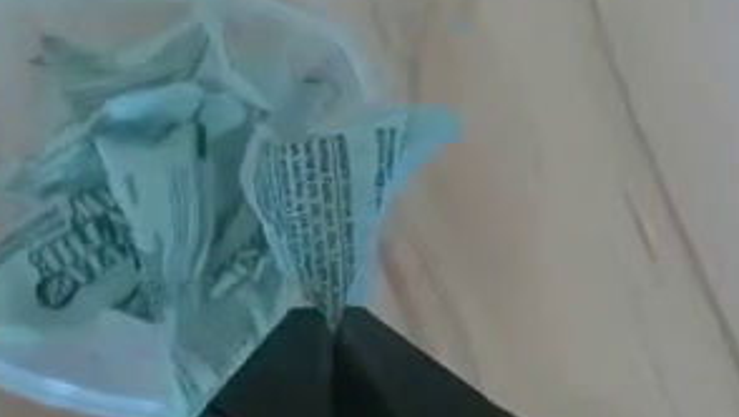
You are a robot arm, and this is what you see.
From the viewpoint of this photo, the spot at pixel (x=202, y=227) is 0.14m away.
The camera is separated from the spot at pixel (x=549, y=232) by 0.21m.
The estimated distance from the spot at pixel (x=539, y=345) to the spot at pixel (x=26, y=352) is 0.13m.
Seen from the camera, the spot at pixel (x=26, y=352) lies at a depth of 0.16m.
The spot at pixel (x=727, y=59) is at a depth of 0.21m.
From the lens, the spot at pixel (x=551, y=169) is about 0.21m away.
Taking depth into account, the spot at pixel (x=549, y=232) and the spot at pixel (x=581, y=352) are 0.03m apart.
